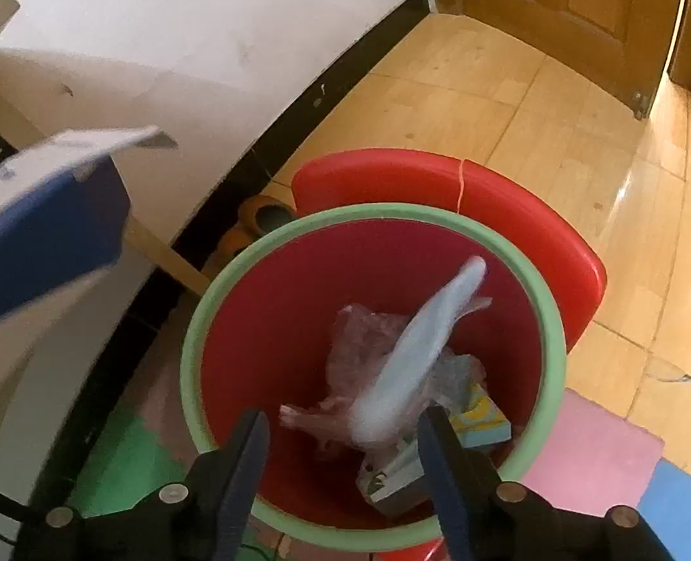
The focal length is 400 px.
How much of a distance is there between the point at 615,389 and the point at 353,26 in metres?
1.16

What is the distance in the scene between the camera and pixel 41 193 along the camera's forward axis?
0.08 metres

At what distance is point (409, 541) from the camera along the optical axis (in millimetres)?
176

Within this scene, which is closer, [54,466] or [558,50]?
[54,466]

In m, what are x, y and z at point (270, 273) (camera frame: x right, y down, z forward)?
(-0.061, -0.006, 0.320)

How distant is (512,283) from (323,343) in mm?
225

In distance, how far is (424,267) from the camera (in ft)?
1.10

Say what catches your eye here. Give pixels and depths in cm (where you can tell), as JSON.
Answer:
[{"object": "box", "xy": [2, 242]}, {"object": "bin", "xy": [371, 534], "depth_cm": 18.2}, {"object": "yellow-blue packet", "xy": [484, 420], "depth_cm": 23.9}]

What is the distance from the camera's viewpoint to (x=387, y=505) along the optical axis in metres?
0.25

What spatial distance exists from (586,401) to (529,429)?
0.55 meters

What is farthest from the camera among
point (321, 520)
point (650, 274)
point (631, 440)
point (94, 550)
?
point (650, 274)

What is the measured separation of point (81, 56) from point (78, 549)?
77.3 centimetres

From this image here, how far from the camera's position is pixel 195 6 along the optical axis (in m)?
0.64

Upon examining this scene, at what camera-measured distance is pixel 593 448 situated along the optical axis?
0.55m

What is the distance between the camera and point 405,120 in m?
1.02

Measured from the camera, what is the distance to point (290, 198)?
1.00 m

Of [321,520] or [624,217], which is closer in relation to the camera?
[321,520]

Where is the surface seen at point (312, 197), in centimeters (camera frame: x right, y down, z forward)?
(-3.0, -7.5, 35.4)
